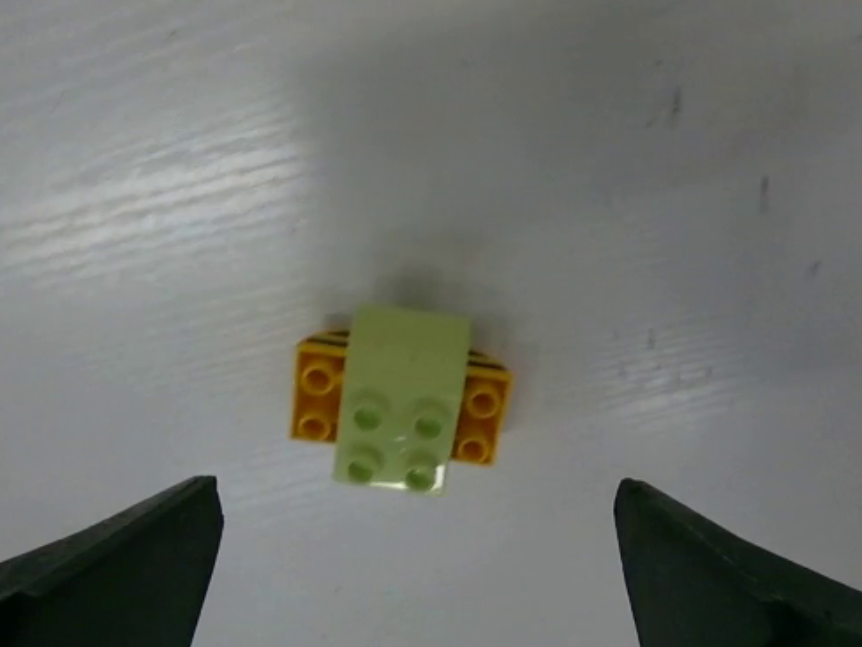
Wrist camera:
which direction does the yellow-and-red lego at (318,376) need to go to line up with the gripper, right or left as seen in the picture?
right

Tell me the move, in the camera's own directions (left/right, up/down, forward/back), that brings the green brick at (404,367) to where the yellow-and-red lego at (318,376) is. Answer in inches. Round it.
left 1 inch; down 0 inches; forward 1 inch

